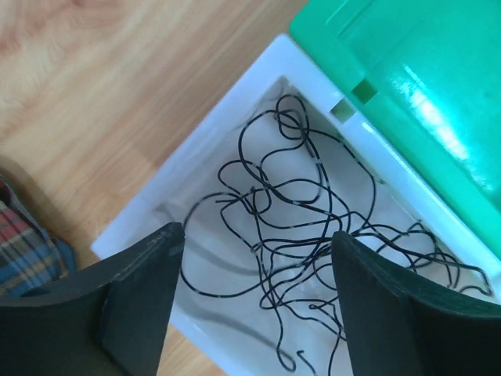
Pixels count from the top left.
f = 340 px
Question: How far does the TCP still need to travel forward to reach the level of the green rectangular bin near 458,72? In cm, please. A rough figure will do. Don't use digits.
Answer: Nine centimetres.

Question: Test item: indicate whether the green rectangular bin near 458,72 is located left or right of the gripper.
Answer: Right.

